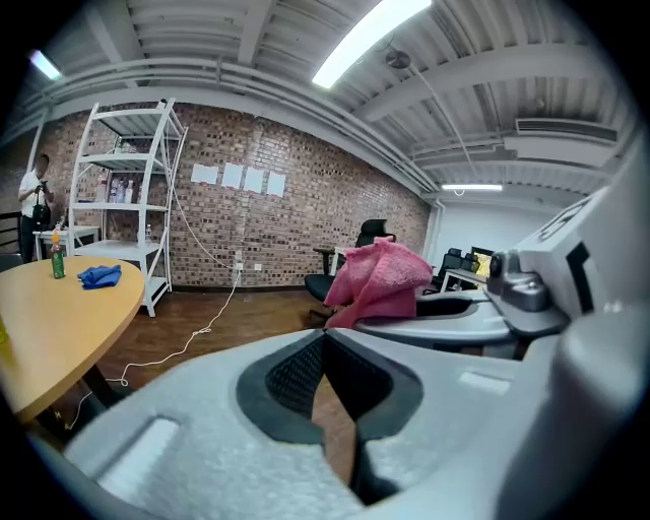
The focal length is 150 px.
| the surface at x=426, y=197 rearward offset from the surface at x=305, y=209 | 135 cm |
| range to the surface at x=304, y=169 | 200 cm |
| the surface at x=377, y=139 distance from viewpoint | 217 cm |
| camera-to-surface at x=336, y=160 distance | 222 cm |
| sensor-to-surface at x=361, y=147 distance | 235 cm |
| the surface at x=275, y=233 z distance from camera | 203 cm |
